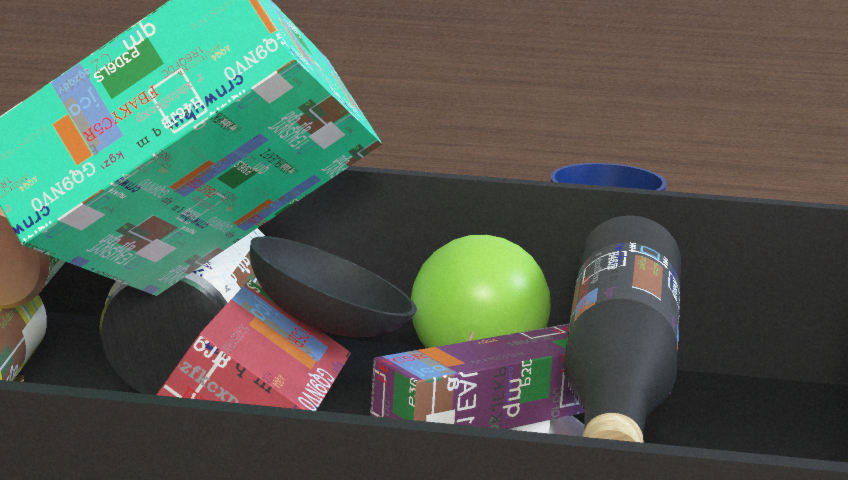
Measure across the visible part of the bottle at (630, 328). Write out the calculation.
Actual span ≈ 5.8 cm
Opposite edges: (570, 322), (678, 333)
Span in the image = √((678 − 570)² + (333 − 322)²) = 109 px
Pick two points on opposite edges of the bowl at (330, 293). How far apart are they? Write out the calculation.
Actual span ≈ 9.0 cm
Opposite edges: (250, 256), (400, 326)
Span in the image = √((400 − 250)² + (326 − 256)²) = 166 px
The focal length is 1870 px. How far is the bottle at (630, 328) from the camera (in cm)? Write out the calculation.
Distance = focal length × actual span / span in the image = 1870 × 5.8 / 109 = 99.5 cm
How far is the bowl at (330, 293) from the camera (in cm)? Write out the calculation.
Distance = focal length × actual span / span in the image = 1870 × 9.0 / 166 = 101.4 cm
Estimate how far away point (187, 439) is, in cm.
84.5
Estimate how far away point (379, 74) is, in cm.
197.2
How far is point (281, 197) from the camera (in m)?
1.066
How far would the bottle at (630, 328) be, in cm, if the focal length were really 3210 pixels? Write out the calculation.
Distance = focal length × actual span / span in the image = 3210 × 5.8 / 109 = 170.8 cm
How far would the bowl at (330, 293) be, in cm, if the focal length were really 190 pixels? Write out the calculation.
Distance = focal length × actual span / span in the image = 190 × 9.0 / 166 = 10.3 cm
